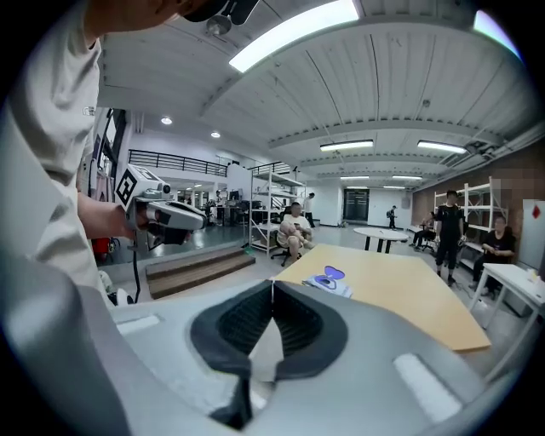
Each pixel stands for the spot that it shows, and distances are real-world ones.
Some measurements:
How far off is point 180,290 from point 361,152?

5.53m

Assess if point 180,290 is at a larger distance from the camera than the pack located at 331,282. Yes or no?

Yes

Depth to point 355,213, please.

6.06m

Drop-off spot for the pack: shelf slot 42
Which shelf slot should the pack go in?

Shelf slot 42.

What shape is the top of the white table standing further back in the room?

The top of that white table is round.

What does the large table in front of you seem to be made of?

It seems to be made of light-coloured wood.

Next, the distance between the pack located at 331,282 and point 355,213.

6.85m

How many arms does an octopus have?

An octopus has eight arms.

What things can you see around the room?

I can see tables, white shelves, several people, wide steps, a railing and ceiling lights.

